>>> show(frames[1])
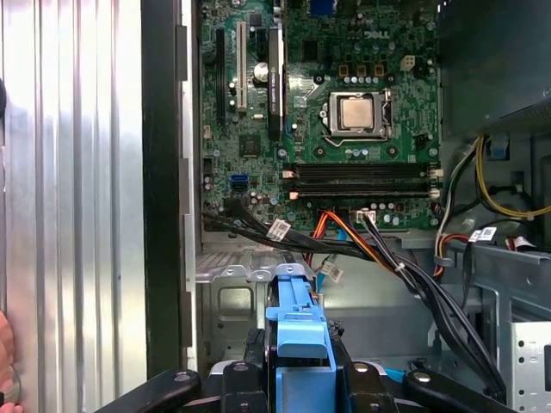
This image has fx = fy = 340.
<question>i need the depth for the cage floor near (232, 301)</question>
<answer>About 36 cm from the camera.</answer>
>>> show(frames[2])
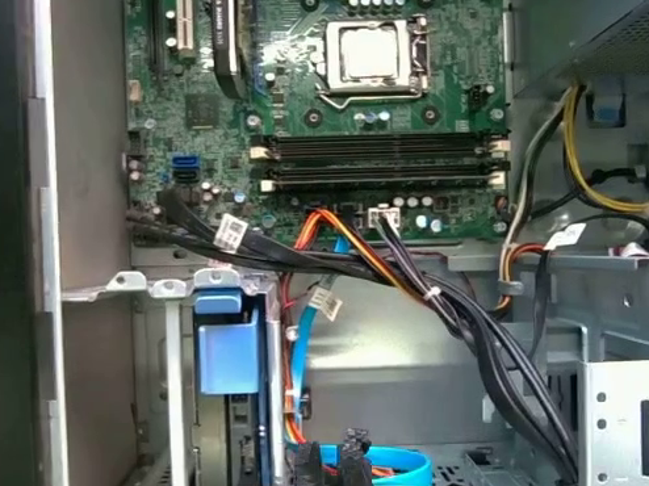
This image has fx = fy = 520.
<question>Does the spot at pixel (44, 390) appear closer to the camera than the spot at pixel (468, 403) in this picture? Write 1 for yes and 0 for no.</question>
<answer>1</answer>
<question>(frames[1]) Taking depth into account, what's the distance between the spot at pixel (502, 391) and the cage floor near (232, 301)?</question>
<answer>It's about 24 cm.</answer>
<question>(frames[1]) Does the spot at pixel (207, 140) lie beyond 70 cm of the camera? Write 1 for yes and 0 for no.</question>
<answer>0</answer>
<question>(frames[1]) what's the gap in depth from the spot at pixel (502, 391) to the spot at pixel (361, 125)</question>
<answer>Around 12 cm, I think.</answer>
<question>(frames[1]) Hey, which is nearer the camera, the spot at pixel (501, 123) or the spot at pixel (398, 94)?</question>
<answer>The closer one is the spot at pixel (501, 123).</answer>
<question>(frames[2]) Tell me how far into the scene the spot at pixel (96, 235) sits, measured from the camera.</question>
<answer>Approximately 27 cm.</answer>
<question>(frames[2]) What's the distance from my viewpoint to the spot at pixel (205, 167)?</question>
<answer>33 cm, roughly.</answer>
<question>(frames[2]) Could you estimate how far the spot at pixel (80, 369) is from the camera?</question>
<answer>The spot at pixel (80, 369) sits about 25 cm away.</answer>
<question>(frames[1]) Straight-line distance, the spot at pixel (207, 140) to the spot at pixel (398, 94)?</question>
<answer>It's about 20 cm.</answer>
